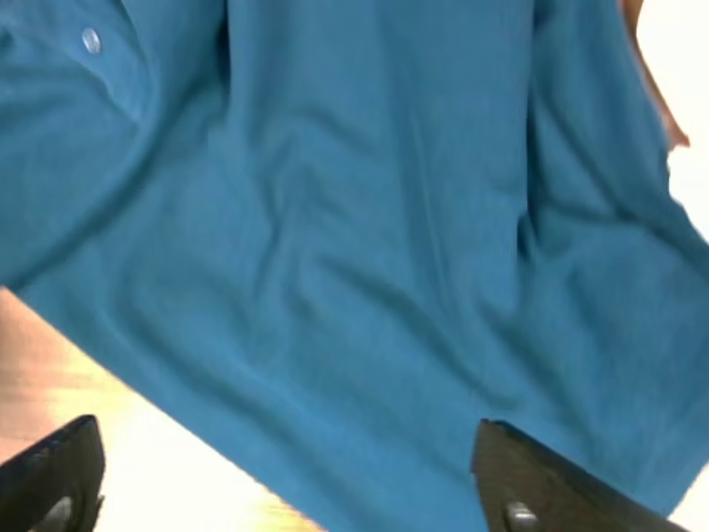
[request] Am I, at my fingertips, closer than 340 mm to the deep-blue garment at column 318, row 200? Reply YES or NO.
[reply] YES
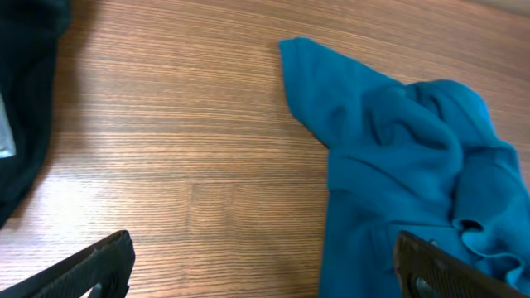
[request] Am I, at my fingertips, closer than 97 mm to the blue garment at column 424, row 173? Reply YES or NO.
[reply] NO
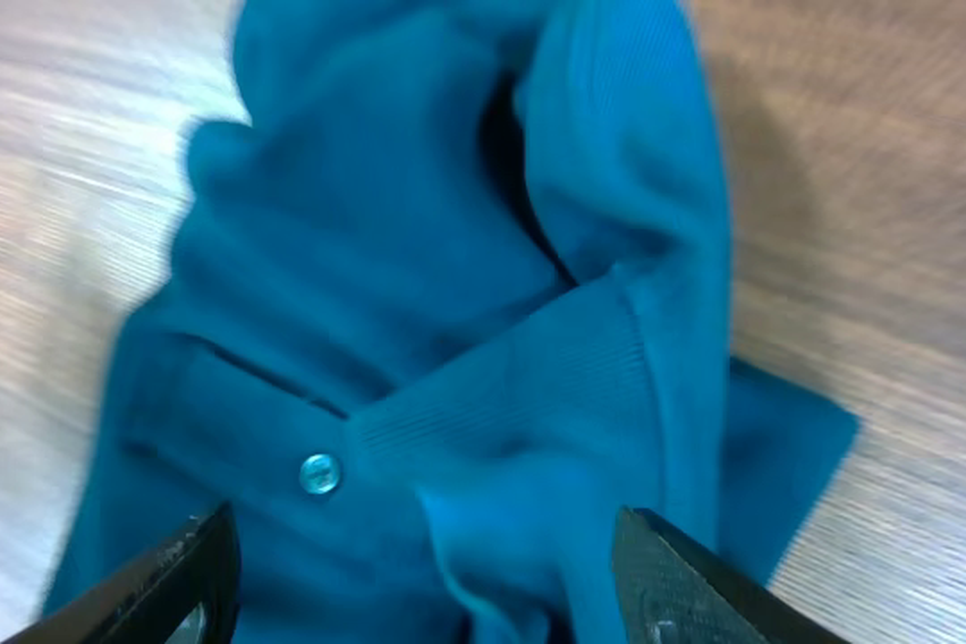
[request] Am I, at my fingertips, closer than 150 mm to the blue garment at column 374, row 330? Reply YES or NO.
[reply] YES
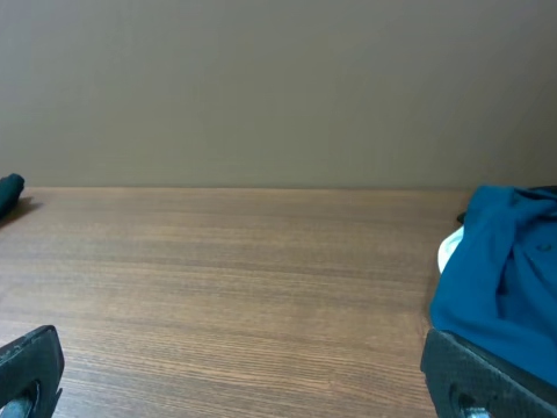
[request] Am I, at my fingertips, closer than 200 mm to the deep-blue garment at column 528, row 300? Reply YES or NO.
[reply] NO
